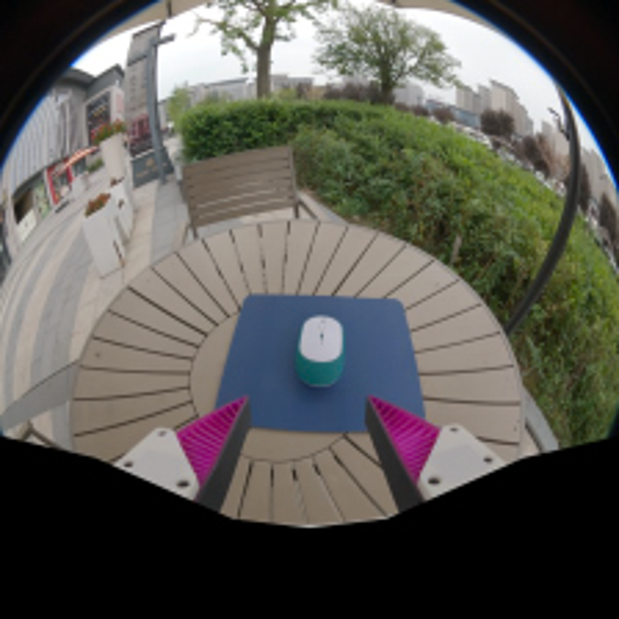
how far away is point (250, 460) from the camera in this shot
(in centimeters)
22.8
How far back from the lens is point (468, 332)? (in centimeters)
34.2
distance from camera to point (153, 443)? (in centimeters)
7.6
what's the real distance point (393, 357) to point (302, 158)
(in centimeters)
268.6
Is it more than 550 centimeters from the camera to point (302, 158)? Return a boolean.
False
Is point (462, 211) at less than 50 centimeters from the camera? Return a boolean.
False
